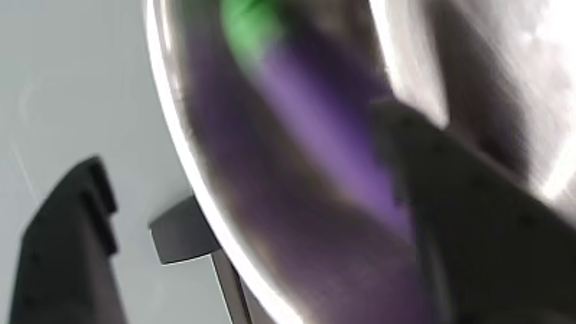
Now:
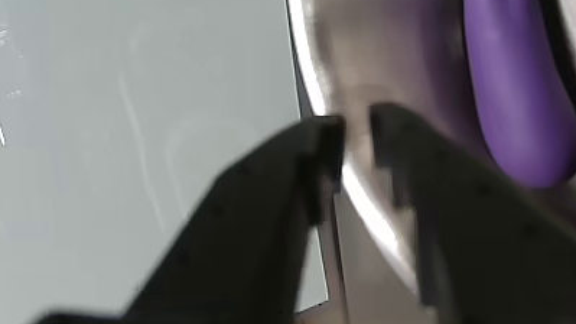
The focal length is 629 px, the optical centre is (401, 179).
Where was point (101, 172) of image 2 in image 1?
out of view
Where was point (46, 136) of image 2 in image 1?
out of view
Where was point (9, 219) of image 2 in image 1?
out of view
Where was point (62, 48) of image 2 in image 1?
out of view
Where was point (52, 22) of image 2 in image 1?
out of view
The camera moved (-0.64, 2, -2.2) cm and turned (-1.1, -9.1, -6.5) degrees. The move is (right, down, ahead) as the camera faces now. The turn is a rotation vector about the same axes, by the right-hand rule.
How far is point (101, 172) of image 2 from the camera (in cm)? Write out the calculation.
In image 1: out of view, so can't triangulate
Depth by eye ≈ 47.4 cm
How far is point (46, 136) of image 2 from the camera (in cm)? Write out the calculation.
In image 1: out of view, so can't triangulate
Depth by eye ≈ 43.9 cm
